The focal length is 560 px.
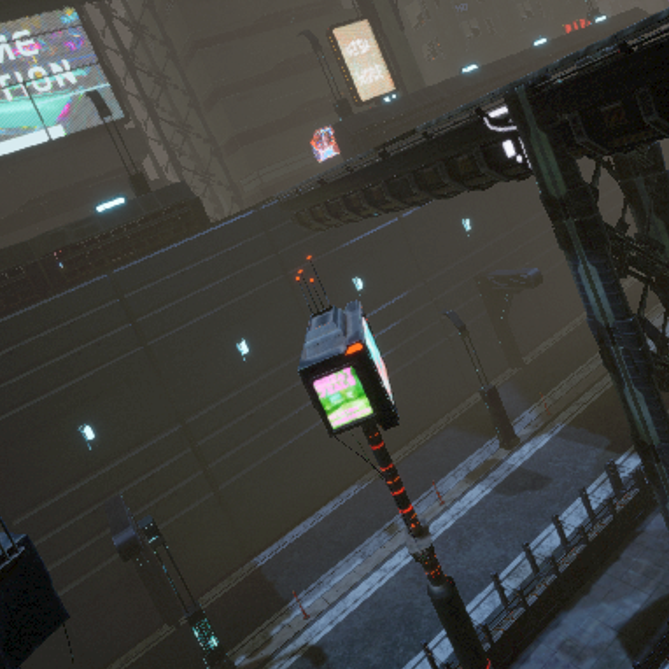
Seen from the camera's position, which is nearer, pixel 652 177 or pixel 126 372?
pixel 652 177

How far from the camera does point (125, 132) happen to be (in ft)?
95.4

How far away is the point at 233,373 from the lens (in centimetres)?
2185

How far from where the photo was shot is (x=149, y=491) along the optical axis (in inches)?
809

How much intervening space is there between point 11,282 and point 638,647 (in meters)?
20.0

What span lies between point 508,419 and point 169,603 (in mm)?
13534

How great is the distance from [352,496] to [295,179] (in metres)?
19.1

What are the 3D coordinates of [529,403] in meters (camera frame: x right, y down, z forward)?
(8.18, 2.73, 24.09)

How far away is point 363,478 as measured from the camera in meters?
24.3

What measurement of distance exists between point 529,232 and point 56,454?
23.0 metres

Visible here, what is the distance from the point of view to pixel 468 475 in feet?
70.1

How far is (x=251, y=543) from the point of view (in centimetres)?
2262

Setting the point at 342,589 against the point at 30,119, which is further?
the point at 30,119

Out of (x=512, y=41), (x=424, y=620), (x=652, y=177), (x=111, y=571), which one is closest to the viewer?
(x=652, y=177)

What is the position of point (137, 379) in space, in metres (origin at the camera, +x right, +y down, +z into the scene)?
(-6.98, 1.45, 20.29)

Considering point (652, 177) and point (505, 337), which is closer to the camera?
point (652, 177)

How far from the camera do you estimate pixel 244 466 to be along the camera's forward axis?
22.1 m

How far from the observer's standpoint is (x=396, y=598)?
57.6ft

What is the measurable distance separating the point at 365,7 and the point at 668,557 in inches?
1056

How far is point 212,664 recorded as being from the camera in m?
17.0

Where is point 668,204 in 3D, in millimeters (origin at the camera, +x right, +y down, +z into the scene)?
(7551, -2997, 12364)

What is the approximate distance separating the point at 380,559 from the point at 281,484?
5344mm

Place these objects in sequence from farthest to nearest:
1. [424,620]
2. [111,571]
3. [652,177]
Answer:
[111,571] → [424,620] → [652,177]
